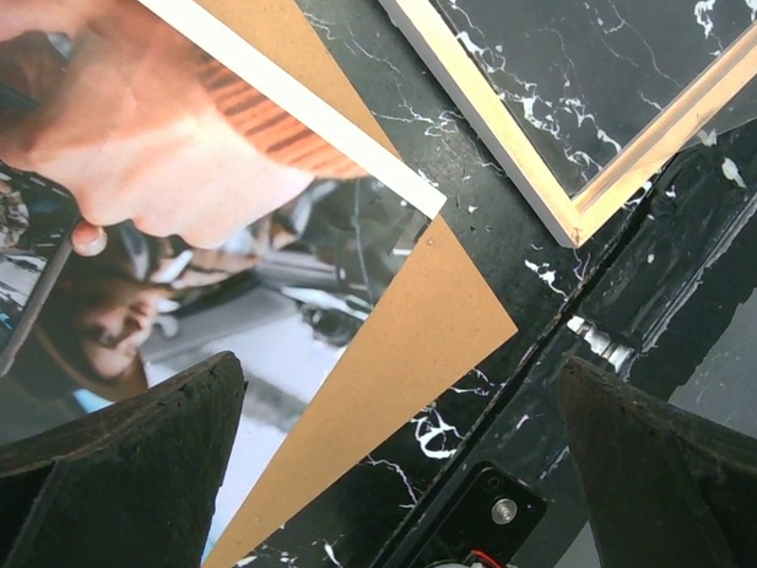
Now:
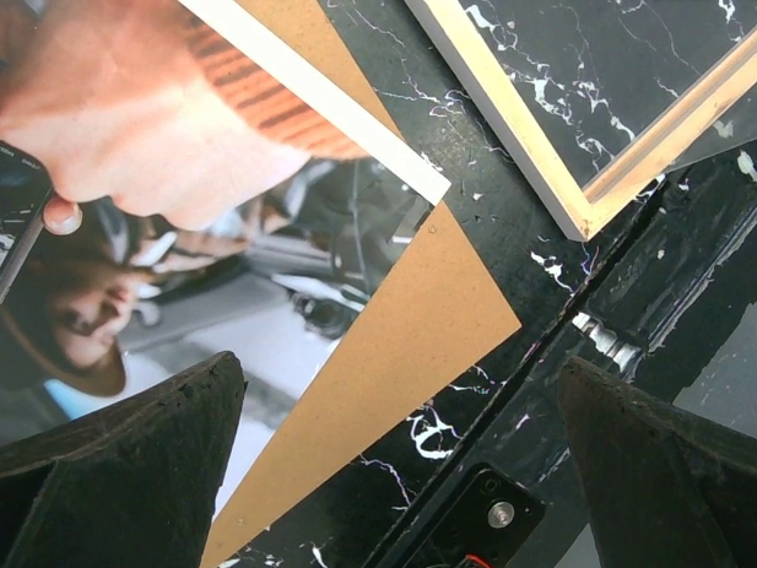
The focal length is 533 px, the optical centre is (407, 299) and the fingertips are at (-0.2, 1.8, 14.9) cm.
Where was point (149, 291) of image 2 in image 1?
[168, 305]
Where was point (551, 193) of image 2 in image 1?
[542, 203]
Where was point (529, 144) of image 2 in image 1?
[519, 158]
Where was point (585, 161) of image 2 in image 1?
[574, 172]
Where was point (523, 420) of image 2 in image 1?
[523, 420]
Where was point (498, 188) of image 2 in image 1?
[492, 200]
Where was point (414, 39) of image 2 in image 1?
[408, 65]
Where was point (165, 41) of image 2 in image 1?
[178, 76]
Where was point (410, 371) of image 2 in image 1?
[413, 374]
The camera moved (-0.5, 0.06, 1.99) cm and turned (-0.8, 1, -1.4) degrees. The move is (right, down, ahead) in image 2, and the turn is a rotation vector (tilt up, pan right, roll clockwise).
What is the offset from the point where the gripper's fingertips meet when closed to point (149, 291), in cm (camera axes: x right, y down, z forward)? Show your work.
In image 1: (168, 305)
Lens distortion: small
With the camera's turn undone = (168, 305) rotated by (0.8, -1, 1.4) degrees = (157, 292)
Disparity in x = 157 - 149 = 8 px, too small to triangulate
Estimated depth ≈ 27.1 cm
Right of the camera ≈ -13.3 cm
Down from the camera ≈ -0.4 cm
Offset = (right, down, depth) - fingertips = (-13.3, -0.4, 27.1) - (-0.2, 1.8, 14.9) = (-13.1, -2.2, 12.2) cm
If I closed now, would that point be between the fingertips? no
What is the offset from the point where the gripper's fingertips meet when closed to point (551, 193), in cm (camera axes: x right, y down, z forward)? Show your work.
In image 1: (542, 203)
Lens distortion: small
With the camera's turn undone = (542, 203) rotated by (0.8, -1, 1.4) degrees = (535, 199)
Disparity in x = 535 - 551 = -16 px
Pixels from centre = 535 - 407 = 128 px
Depth = (focal length · move right - pixels from centre · move ahead) / disparity = (533 · (-0.5) - 128 · 1.99) / (-16) = (-266.5 - 254.72) / (-16) = -521.22 / (-16) = 32.6 cm
Right of the camera = (x - centre x) · depth / focal length = (551 - 407) · 32.6 / 533 = 8.8 cm
Down from the camera = (y - centre y) · depth / focal length = (193 - 299) · 32.6 / 533 = -6.5 cm
Offset = (right, down, depth) - fingertips = (8.8, -6.5, 32.6) - (-0.2, 1.8, 14.9) = (9.0, -8.3, 17.7) cm
If I closed now, would that point be between the fingertips? no
